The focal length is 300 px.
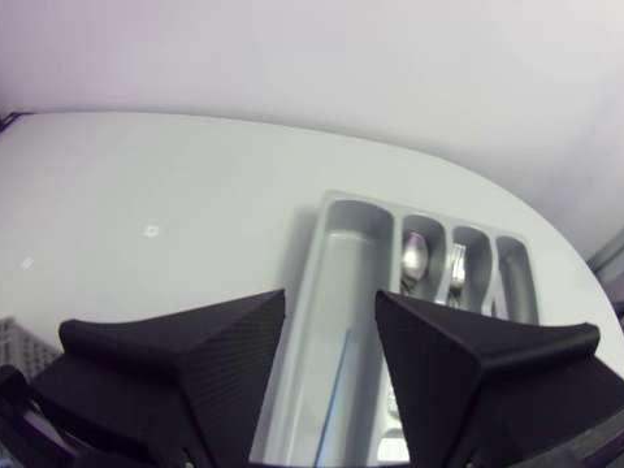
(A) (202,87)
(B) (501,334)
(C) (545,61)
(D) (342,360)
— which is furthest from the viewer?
(A) (202,87)

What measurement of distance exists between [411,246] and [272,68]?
1.174ft

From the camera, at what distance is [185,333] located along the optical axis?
0.210ft

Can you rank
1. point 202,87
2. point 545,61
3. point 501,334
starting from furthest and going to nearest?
1. point 202,87
2. point 545,61
3. point 501,334

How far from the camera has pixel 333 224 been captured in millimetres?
355

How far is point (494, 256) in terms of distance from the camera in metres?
0.306

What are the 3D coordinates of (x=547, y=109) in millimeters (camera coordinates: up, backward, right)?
(225, -378, 430)

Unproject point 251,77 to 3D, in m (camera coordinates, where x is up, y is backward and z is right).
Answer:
(0.267, -0.450, -0.108)

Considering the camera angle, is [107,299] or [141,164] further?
[141,164]

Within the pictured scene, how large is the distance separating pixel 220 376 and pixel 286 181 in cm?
37.1

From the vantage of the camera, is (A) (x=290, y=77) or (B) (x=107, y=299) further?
(A) (x=290, y=77)

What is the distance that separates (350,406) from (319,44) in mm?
482

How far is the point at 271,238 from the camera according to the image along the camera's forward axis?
0.362 meters

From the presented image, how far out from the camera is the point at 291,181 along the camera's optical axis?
0.422m

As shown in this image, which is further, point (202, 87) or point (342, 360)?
point (202, 87)

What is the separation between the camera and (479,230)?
0.326 m

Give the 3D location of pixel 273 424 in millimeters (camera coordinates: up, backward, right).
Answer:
(-154, -202, -34)

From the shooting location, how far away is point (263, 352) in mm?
103

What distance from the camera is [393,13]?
12.98 inches

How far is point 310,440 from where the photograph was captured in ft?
0.753

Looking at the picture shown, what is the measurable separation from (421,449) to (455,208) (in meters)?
0.418

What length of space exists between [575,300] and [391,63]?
0.501 meters

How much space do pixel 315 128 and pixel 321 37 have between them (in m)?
0.175
